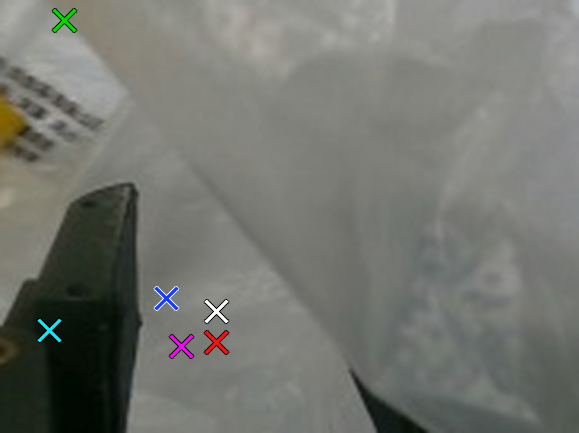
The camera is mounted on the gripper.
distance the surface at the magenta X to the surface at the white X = 0.9 cm.
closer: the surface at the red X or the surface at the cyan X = The surface at the cyan X.
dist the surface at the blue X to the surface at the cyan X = 5.9 cm.
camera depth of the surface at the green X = 15.7 cm.
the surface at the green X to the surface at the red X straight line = 8.5 cm.
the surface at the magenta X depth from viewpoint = 12.8 cm.
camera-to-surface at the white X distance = 13.1 cm.
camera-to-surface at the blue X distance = 12.9 cm.
